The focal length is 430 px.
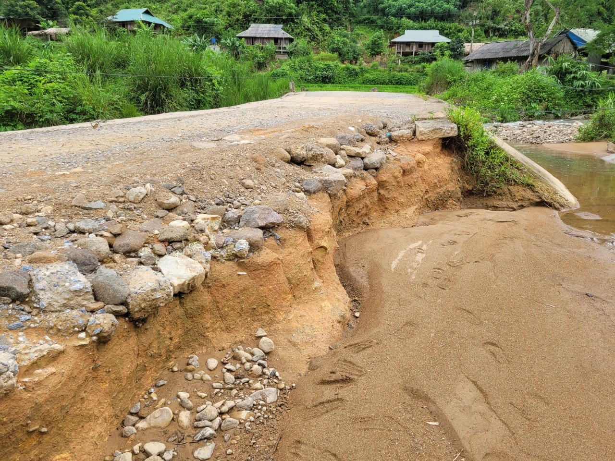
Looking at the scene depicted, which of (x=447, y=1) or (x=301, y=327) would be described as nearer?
(x=301, y=327)

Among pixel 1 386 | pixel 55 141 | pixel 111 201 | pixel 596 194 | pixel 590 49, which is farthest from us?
pixel 590 49

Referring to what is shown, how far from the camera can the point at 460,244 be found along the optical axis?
3.84 meters

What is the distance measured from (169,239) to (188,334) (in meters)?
0.51

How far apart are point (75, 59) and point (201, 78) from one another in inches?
82.2

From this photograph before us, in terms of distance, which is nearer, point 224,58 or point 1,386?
point 1,386

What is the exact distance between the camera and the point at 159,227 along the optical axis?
2.36 meters

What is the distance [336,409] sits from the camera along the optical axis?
2074mm

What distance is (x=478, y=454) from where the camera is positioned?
1.87 m

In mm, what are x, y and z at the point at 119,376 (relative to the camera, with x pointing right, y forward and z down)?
(-795, 1808, 619)

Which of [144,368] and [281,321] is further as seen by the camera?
[281,321]

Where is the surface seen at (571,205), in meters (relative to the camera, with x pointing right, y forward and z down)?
(3.33, 5.39, -0.31)

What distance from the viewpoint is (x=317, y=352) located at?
8.25 feet

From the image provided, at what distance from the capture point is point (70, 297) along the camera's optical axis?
172 centimetres

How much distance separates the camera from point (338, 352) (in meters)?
2.49

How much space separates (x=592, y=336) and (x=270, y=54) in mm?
27899

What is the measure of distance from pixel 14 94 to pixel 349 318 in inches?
217

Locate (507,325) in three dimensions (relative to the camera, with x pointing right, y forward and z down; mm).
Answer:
(1302, 2781, 617)

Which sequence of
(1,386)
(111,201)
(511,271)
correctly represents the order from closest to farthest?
1. (1,386)
2. (111,201)
3. (511,271)

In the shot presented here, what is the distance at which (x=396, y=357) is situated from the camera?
2428 millimetres

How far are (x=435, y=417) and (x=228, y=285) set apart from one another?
1.24m

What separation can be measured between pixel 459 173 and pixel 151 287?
4409 mm

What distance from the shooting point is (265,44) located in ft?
100
